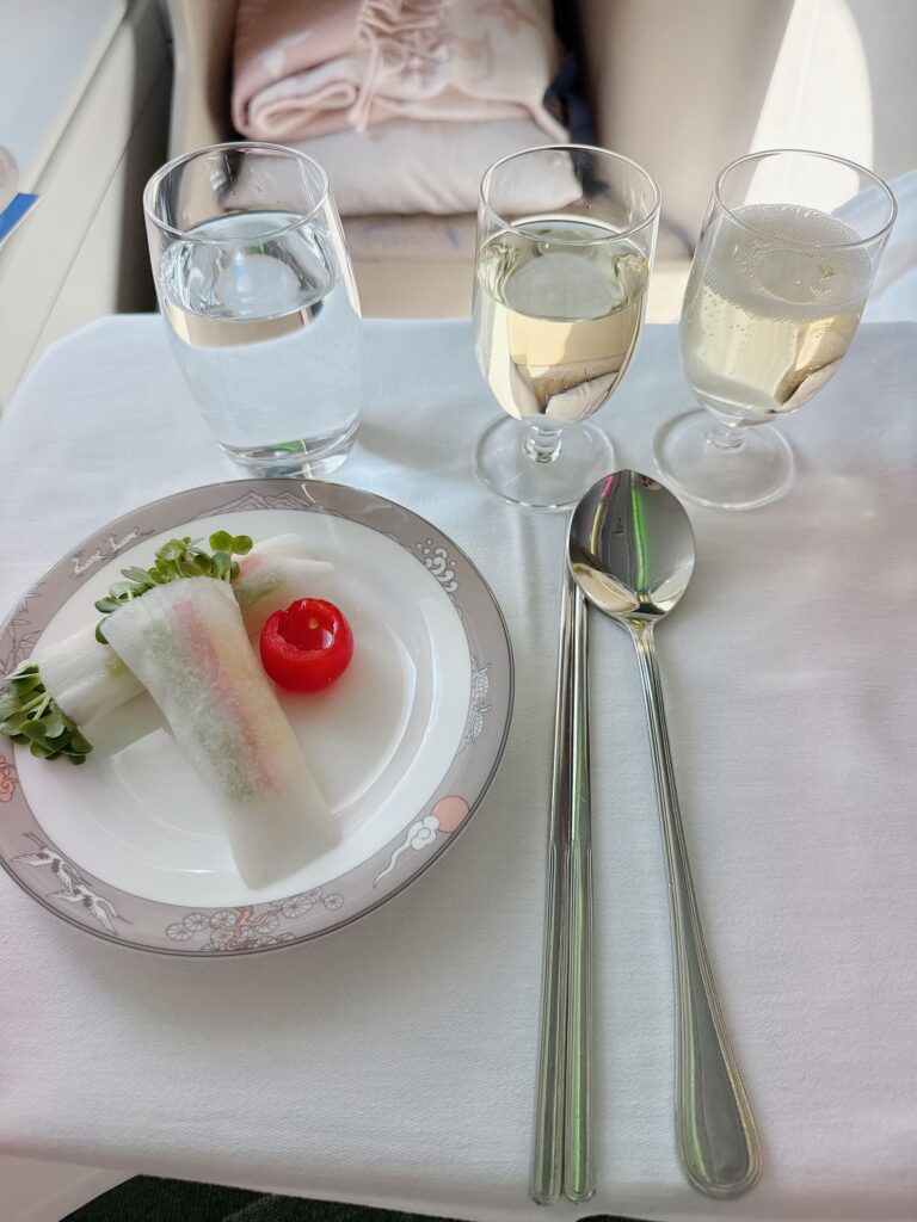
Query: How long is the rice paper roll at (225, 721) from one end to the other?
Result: Approximately 8.8 cm.
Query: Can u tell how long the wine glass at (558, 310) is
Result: Approximately 11.6 cm.
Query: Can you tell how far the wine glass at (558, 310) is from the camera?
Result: Approximately 40.2 cm.
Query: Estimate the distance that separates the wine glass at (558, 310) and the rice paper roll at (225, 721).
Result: Approximately 16.2 cm.
